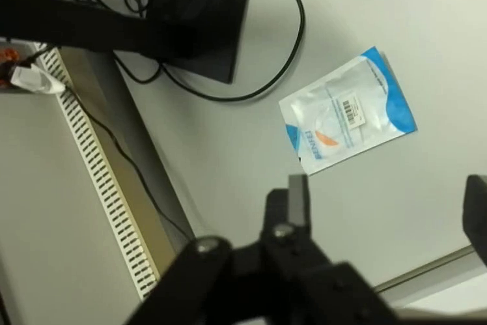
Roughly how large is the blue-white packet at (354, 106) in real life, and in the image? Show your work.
True span ≈ 20.4 cm
Endpoints: (289, 136), (399, 86)
Apparent span = √((399 − 289)² + (136 − 86)²) = 121 px
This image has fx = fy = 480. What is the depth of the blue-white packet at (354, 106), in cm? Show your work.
Depth = focal length × true span / apparent span = 480 × 20.4 / 121 = 80.9 cm
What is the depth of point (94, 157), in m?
0.82
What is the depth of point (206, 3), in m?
0.91
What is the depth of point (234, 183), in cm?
86.7
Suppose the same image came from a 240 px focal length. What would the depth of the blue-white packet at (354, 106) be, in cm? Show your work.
Depth = focal length × true span / apparent span = 240 × 20.4 / 121 = 40.5 cm
